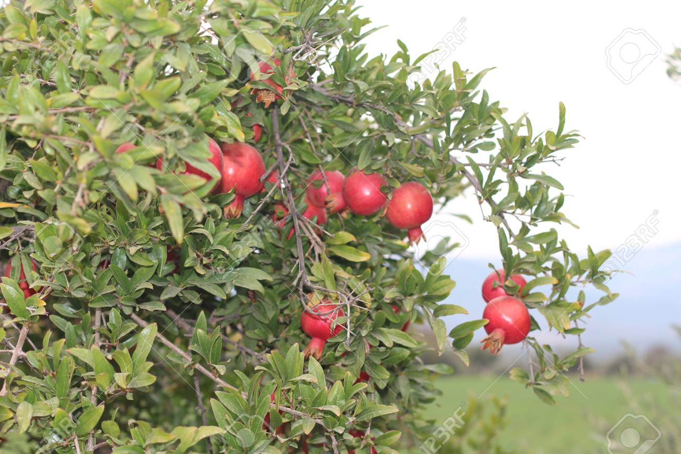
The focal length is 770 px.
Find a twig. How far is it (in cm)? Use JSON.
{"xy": [290, 208], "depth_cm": 105.1}
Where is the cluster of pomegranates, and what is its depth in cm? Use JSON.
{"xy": [503, 312], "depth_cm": 107.3}
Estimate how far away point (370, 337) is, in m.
1.012
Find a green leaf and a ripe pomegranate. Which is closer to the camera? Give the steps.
Green leaf: pixel (143, 347), depth ≈ 88.3 cm
Ripe pomegranate: pixel (240, 174), depth ≈ 101.3 cm
Compare the depths: 88.3 < 101.3
Answer: green leaf
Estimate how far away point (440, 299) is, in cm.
103.3
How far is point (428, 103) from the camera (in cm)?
108.6
